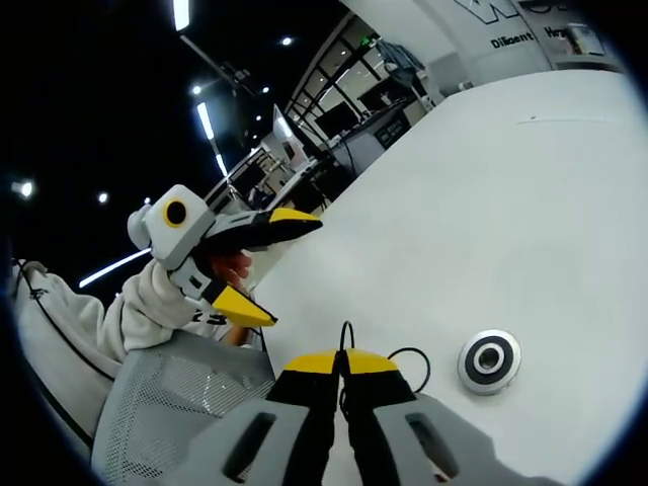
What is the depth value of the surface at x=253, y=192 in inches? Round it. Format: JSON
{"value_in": 139}
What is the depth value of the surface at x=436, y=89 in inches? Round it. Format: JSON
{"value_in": 64}
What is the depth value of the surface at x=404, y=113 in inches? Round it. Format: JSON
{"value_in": 73}
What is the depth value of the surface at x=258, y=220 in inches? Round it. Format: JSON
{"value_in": 8}
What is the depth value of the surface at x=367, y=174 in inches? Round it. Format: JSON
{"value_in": 23}
